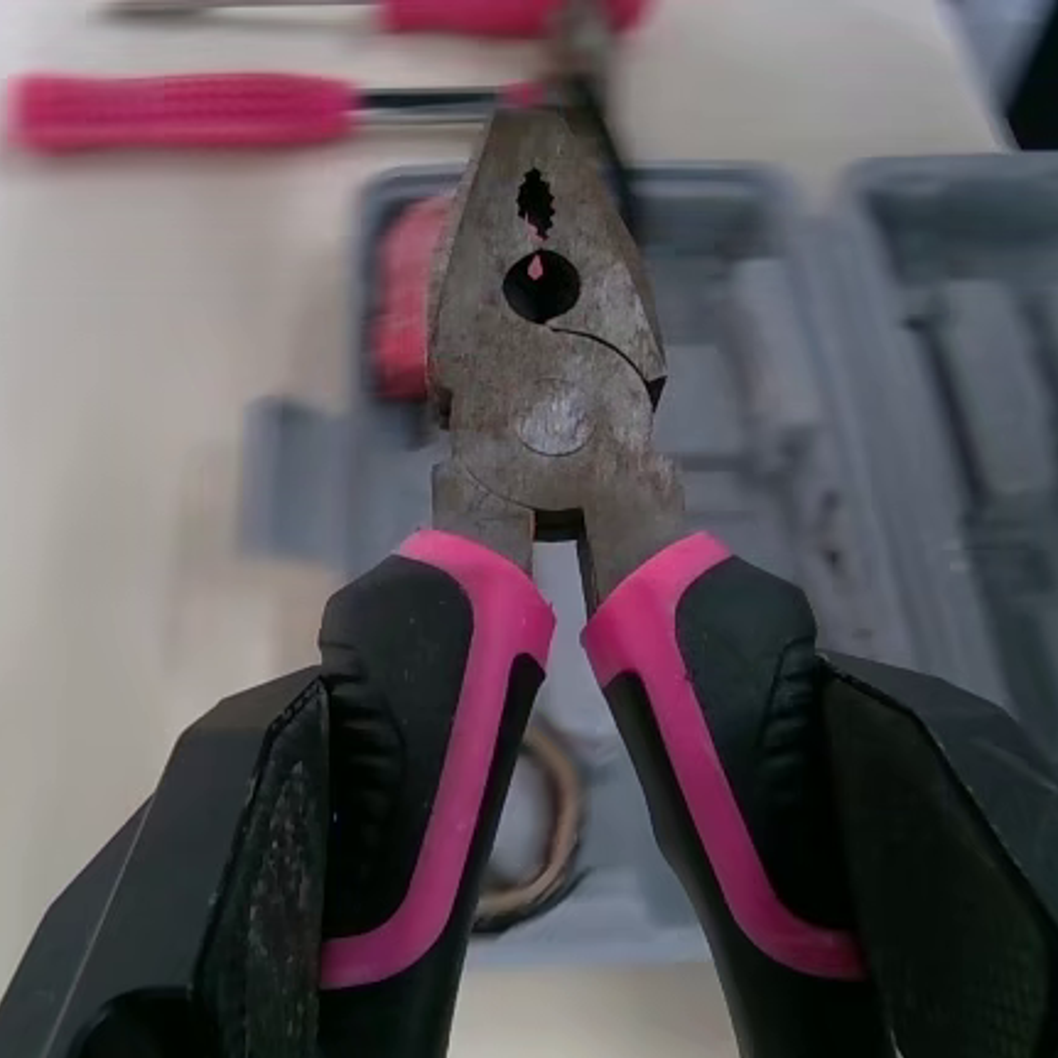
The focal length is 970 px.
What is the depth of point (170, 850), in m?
0.063
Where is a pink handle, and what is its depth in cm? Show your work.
Pixel: (62, 111)
Opposite edges: (6, 114), (352, 114)
Apparent size = 352 − 6 = 346 px
Real size ≈ 10.1 cm
Depth = focal length × real size ÷ apparent size = 970 × 10.1 ÷ 346 = 28.3 cm
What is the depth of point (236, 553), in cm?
22.9
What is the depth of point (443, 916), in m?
0.082
